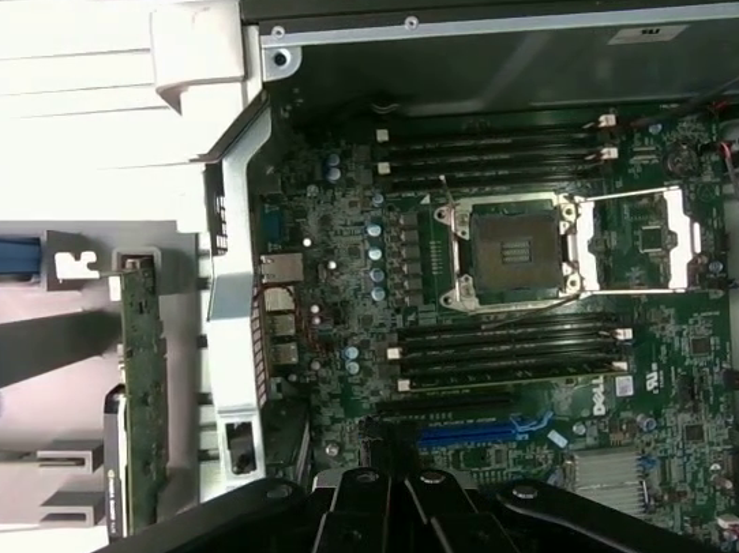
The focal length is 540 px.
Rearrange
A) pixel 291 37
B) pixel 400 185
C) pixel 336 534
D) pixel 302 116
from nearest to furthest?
pixel 336 534
pixel 291 37
pixel 302 116
pixel 400 185

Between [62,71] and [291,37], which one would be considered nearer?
[291,37]

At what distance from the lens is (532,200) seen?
0.352 meters

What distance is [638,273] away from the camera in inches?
14.07

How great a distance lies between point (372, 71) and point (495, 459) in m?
0.254

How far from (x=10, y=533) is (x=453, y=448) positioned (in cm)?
31.5

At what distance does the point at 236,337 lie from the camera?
0.651ft

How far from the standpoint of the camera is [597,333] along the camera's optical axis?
13.88 inches

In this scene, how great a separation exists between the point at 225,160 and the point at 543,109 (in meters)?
0.225

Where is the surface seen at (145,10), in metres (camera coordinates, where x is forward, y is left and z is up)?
(0.359, 0.152, 0.181)

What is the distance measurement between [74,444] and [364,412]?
0.193 m

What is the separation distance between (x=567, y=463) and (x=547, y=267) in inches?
5.17

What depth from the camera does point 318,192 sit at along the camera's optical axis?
13.67 inches

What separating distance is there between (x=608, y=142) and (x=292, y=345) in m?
0.240

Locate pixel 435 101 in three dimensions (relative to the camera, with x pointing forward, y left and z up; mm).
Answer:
(328, -40, 107)

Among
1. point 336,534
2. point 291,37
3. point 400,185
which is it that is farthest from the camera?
point 400,185

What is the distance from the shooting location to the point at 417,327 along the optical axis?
34.9 centimetres

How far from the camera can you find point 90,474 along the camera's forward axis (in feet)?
1.174

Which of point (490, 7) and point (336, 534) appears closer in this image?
point (336, 534)

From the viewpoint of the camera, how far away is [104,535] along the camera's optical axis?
369 mm

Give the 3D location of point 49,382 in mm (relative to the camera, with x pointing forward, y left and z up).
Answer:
(357, 218, -72)

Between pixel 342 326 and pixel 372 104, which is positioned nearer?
pixel 372 104

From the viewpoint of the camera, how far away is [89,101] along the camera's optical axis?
1.183 ft
